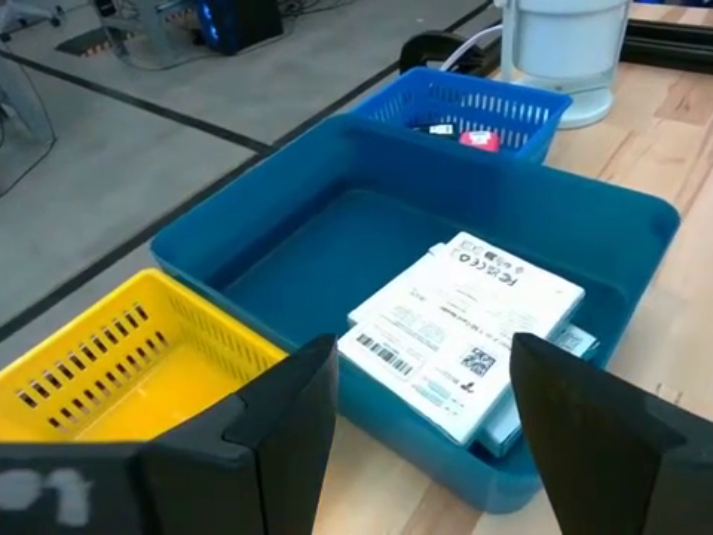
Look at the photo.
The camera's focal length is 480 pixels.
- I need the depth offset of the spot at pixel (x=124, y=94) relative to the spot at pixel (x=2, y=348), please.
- 1.30 m, approximately.
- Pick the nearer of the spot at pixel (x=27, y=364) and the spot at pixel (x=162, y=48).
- That would be the spot at pixel (x=27, y=364).
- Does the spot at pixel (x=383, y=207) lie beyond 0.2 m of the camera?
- yes
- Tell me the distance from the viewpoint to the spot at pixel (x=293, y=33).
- I'd estimate 3.18 m.
